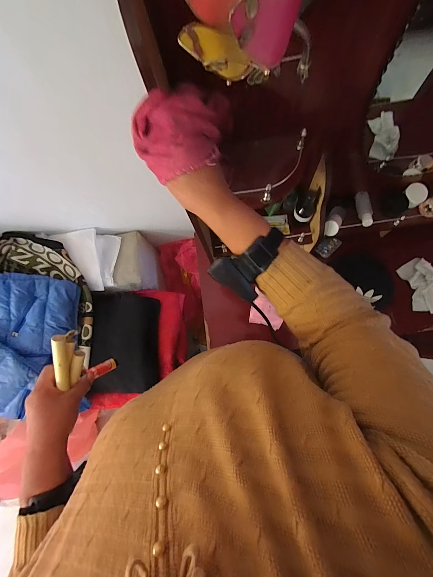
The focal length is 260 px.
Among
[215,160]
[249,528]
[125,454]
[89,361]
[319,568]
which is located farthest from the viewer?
[89,361]

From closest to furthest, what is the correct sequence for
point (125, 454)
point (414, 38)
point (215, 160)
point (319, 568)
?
1. point (319, 568)
2. point (125, 454)
3. point (215, 160)
4. point (414, 38)

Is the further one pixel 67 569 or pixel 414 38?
pixel 414 38

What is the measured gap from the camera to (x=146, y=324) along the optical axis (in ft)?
2.36

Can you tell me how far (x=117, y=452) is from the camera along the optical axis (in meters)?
0.27

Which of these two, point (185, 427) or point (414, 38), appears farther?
point (414, 38)

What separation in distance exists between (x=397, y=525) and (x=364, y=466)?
0.093ft

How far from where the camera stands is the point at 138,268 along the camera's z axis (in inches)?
30.62

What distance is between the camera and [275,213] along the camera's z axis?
2.181ft

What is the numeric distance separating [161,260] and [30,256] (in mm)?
374

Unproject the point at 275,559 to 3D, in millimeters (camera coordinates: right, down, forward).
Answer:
(32, 145, 129)

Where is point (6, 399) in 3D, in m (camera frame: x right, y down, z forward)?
(-0.516, 0.277, 0.680)

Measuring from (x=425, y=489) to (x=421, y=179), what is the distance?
2.438ft

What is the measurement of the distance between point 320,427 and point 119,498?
172mm

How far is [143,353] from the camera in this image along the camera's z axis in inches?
28.42

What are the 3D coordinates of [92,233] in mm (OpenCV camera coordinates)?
(-341, -151, 764)

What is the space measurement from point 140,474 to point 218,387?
98mm

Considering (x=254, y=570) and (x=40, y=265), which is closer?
(x=254, y=570)

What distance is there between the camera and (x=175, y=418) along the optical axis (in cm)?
26.2

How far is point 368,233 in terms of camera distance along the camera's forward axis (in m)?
0.74

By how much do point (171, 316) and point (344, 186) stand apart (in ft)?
1.96

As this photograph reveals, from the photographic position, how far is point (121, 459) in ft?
0.83

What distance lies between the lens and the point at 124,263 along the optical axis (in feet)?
2.58
